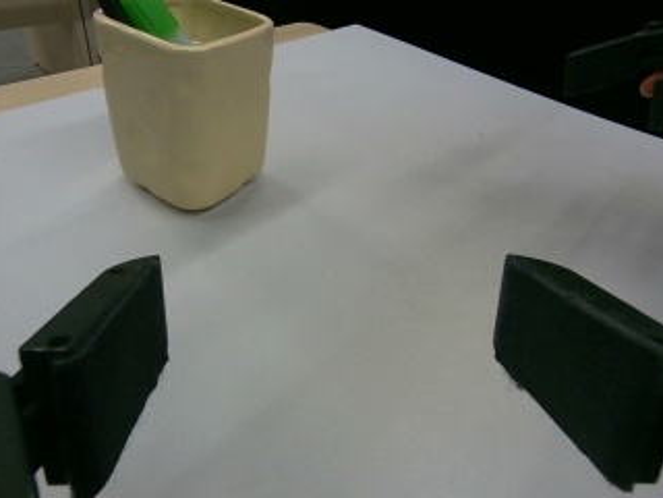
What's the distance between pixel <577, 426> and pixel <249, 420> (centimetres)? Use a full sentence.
The direct distance between pixel <577, 426> and pixel <249, 420> works out to 15.7 centimetres.

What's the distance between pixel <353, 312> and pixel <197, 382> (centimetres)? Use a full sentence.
The direct distance between pixel <353, 312> and pixel <197, 382> works out to 9.6 centimetres.

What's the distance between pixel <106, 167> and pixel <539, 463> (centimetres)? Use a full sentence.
The direct distance between pixel <106, 167> and pixel <539, 463> works out to 33.3 centimetres.

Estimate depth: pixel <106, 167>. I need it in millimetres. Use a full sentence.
Pixel <106, 167> lies at roughly 330 millimetres from the camera.

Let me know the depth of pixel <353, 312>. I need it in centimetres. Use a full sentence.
Pixel <353, 312> appears at a camera distance of 26.5 centimetres.

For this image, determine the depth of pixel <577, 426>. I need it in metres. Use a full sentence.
In this image, the depth of pixel <577, 426> is roughly 0.079 metres.

